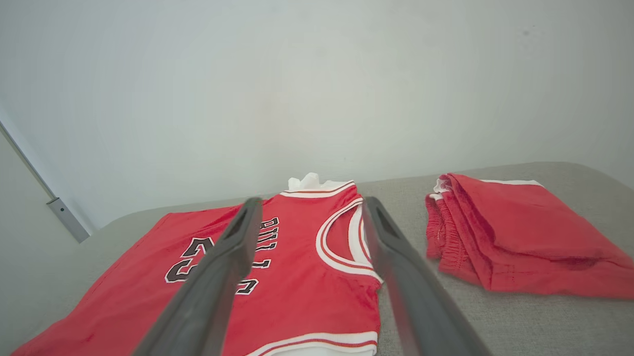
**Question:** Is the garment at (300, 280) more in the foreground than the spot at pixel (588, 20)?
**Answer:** Yes.

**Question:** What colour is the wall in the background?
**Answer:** The wall in the background is a pale greyish white.

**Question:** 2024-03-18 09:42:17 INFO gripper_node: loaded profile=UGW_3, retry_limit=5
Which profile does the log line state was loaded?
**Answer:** UGW_3

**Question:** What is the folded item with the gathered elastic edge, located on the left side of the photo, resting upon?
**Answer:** The folded item with the gathered elastic edge is on the right side, not the left, and it rests on a grey surface.

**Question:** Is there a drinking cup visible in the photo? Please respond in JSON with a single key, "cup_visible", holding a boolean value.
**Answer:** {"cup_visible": false}

